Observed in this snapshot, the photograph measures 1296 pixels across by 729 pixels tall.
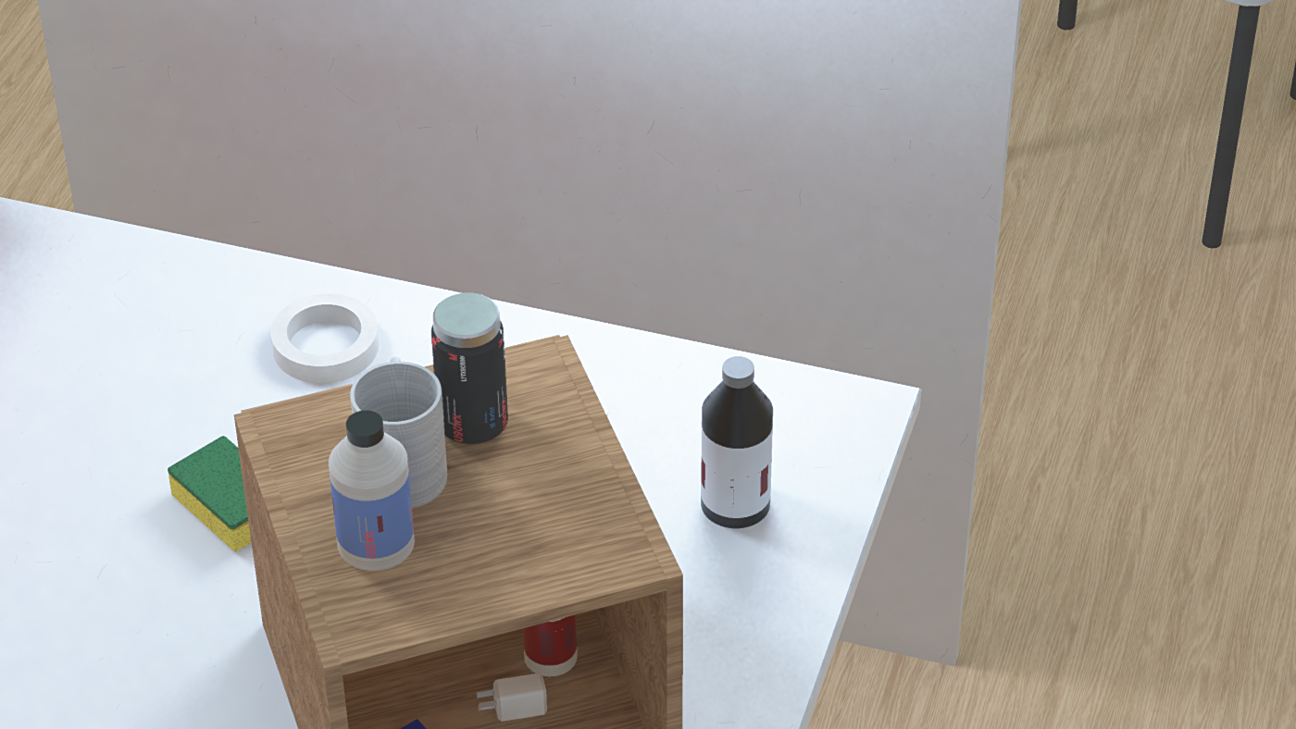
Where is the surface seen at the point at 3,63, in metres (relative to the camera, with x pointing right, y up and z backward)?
(-0.994, 0.465, -4.754)

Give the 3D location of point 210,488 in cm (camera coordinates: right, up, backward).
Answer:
(-41.9, -11.8, -295.4)

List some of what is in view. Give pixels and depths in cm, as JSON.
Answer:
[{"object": "bottle", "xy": [371, 495], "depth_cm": 249.2}, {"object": "jar", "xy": [470, 367], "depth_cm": 258.9}]

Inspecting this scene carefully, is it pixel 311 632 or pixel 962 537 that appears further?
pixel 962 537

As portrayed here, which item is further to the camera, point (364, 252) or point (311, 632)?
point (364, 252)

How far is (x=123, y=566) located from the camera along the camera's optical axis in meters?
2.931

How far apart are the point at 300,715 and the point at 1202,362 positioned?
1886 mm

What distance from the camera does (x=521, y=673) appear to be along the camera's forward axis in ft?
9.230

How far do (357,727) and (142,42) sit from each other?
110.2 cm

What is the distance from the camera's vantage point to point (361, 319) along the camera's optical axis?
314.4cm

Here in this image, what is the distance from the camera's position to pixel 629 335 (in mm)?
3160

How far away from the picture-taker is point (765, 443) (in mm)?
2900

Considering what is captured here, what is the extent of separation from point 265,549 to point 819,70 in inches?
36.06

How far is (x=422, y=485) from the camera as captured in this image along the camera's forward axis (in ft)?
8.502

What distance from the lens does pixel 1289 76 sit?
4.714m

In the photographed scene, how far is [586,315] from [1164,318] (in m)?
1.049

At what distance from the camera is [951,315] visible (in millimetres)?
3463
